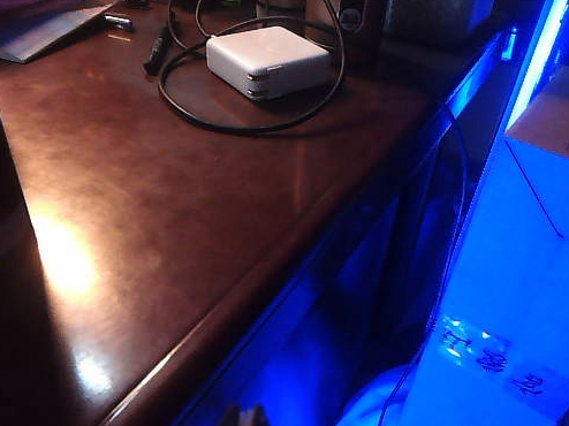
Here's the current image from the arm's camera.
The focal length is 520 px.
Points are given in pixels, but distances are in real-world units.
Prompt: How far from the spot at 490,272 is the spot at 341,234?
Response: Just about 12.7 centimetres.

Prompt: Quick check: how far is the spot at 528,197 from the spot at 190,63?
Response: About 29.8 centimetres, straight-line.

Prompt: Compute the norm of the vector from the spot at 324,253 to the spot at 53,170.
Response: The distance is about 17.2 centimetres.

